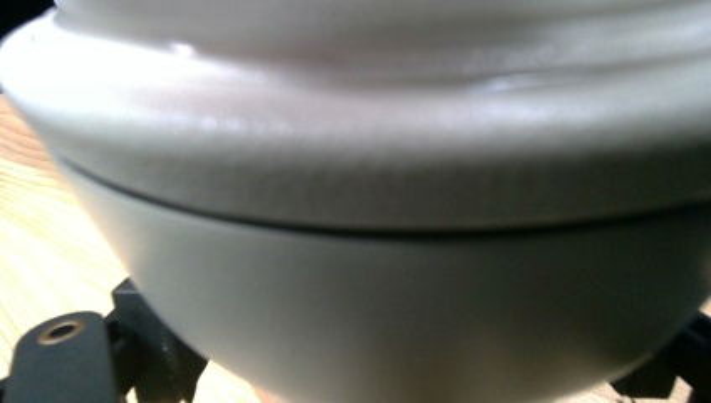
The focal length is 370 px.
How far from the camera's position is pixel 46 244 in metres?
0.227

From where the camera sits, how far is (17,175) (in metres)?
0.296

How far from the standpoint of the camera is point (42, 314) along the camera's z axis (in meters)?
0.185

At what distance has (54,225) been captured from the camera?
0.791ft

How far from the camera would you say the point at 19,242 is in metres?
0.230

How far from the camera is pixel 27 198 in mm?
268

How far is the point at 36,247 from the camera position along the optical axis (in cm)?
22.6

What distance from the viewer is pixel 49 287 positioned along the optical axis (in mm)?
199
